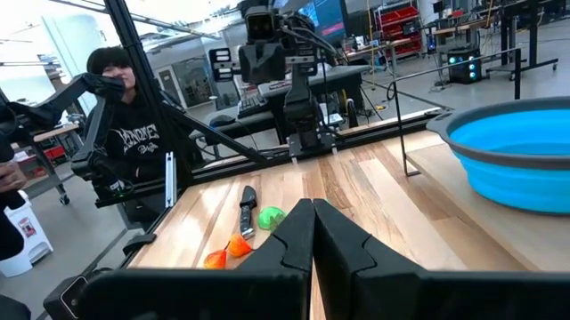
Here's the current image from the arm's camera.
(1) Could you estimate how far the spot at (42,186) is from the camera, in feet? Leave out the unit.
Solution: 11.4
(2) Which sits in front relative to the camera, the spot at (97,227) or the spot at (223,202)?
Solution: spot at (223,202)
(3) Range to the spot at (21,218), in feet? Leave out the unit.
Solution: 8.3
(4) Work out whether the spot at (541,67) or the spot at (94,301) is the more distant one.
Solution: spot at (541,67)
